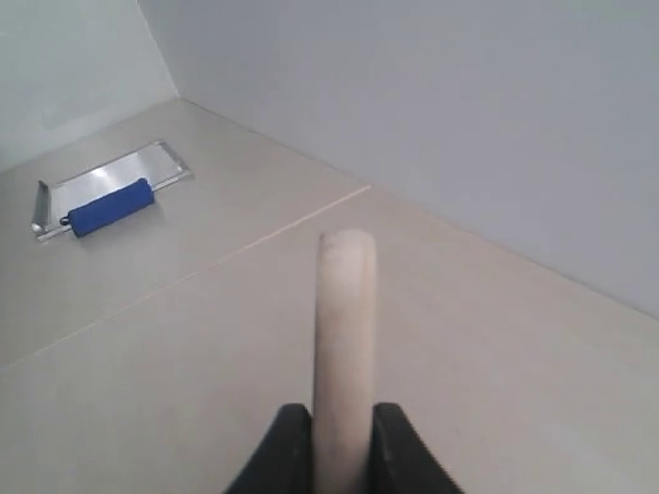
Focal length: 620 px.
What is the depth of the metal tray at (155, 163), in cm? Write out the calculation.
Real span ≈ 30.8 cm
Edge pixels: (35, 213), (177, 156)
Apparent span = sqrt((177 - 35)^2 + (213 - 156)^2) = 153 px
Distance from the camera = focal length * real span / apparent span = 620 * 30.8 / 153 = 124.8 cm
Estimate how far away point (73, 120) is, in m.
1.928
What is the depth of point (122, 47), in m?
1.916
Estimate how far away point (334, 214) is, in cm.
81.0
